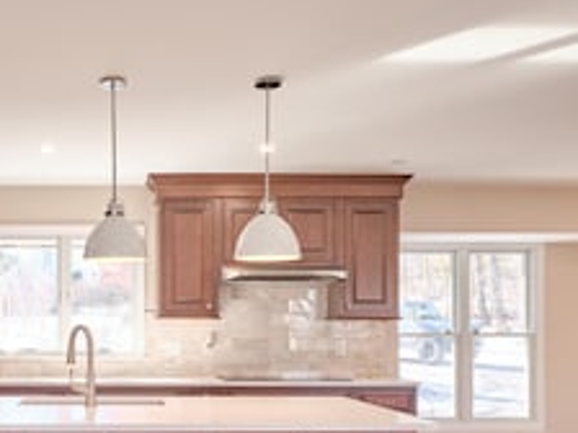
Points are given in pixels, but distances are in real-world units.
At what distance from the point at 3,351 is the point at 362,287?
274cm

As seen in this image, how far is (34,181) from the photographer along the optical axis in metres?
5.98

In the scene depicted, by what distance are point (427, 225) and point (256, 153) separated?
6.52 ft

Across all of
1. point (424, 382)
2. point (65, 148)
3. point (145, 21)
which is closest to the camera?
point (145, 21)

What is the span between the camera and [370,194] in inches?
245

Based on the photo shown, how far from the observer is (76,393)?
188 inches

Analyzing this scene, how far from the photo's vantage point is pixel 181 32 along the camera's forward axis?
3168mm

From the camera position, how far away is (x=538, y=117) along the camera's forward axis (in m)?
4.77

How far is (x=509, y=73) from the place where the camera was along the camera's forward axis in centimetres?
397

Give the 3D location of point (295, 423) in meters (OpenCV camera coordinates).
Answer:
(0.02, 0.86, 3.37)

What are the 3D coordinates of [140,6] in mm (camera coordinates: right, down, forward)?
(-527, -733, 2898)

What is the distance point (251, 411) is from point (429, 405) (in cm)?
398

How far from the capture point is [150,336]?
242 inches

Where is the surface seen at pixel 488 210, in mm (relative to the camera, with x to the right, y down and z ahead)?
(1492, -22, 6909)

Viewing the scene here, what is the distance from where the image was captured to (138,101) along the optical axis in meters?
4.02

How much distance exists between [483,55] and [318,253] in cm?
262

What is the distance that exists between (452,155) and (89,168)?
94.9 inches

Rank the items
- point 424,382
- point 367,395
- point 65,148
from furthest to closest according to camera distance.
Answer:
point 424,382
point 367,395
point 65,148

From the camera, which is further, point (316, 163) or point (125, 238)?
point (316, 163)

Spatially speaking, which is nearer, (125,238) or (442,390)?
(125,238)

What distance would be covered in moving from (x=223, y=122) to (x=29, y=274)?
8.03 feet

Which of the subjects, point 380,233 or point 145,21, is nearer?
point 145,21

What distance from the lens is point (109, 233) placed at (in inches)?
138
